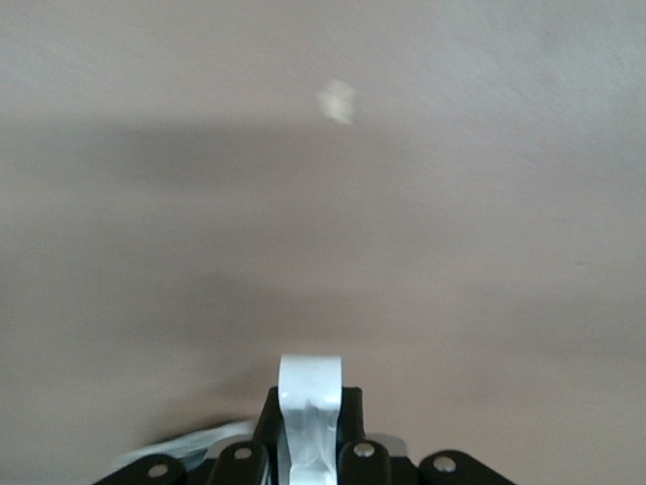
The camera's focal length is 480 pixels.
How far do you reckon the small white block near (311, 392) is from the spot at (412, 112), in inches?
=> approximately 5.8 in
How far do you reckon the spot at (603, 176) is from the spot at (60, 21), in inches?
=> approximately 10.9 in
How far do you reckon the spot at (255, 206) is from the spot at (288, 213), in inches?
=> approximately 0.7 in
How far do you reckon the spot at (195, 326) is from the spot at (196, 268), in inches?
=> approximately 1.4 in
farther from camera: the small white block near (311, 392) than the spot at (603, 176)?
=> nope
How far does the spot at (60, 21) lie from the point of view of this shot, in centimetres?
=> approximately 23.3 cm
